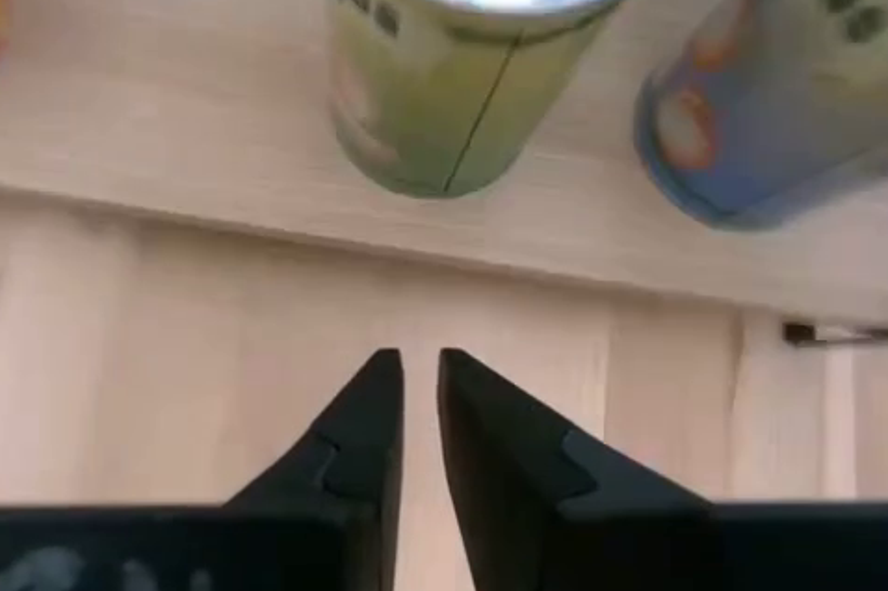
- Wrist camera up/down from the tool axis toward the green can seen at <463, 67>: up
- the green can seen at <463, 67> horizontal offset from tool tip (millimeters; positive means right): 8
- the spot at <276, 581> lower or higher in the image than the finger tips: lower
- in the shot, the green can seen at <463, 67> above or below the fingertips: above
